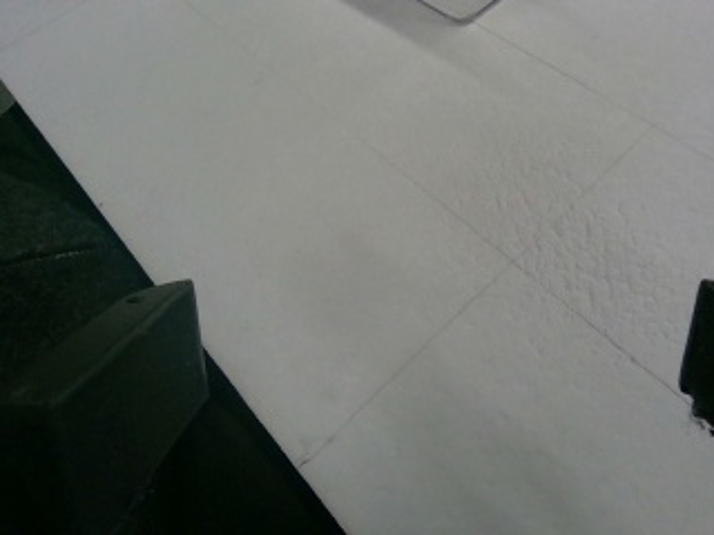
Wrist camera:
* **the surface at (213, 384) observed depth:** 0.19m
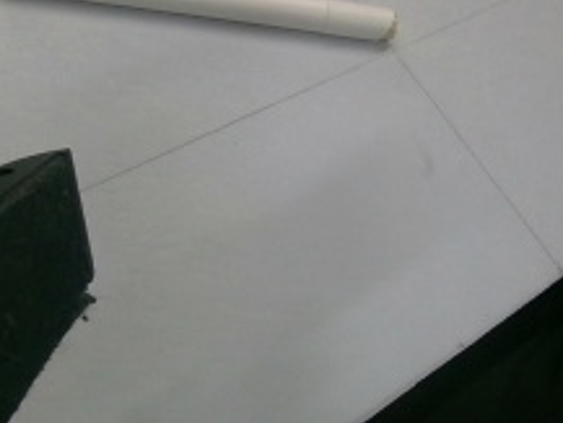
* **the surface at (450, 40) observed depth:** 0.23m
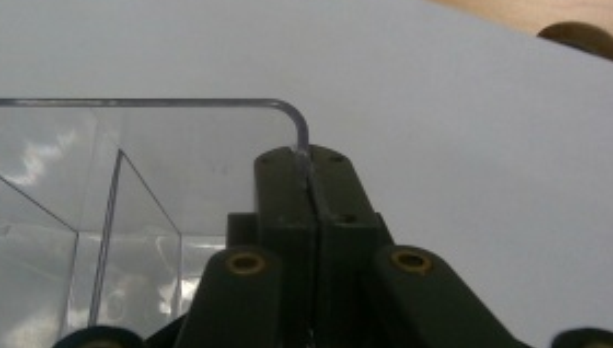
* **the surface at (139, 290) observed depth:** 0.19m
